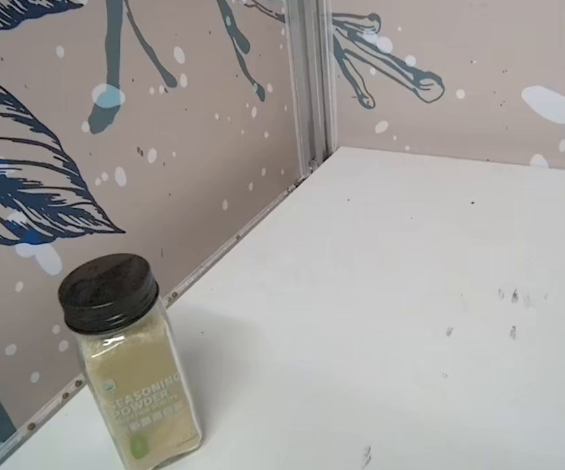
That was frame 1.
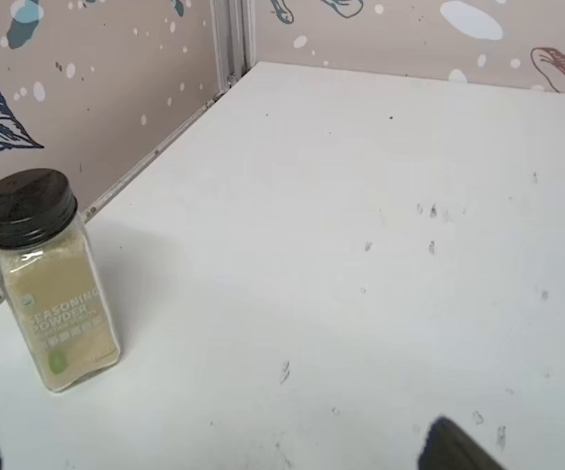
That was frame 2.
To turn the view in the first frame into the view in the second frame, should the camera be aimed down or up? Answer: Down
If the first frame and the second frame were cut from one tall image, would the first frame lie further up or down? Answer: Up
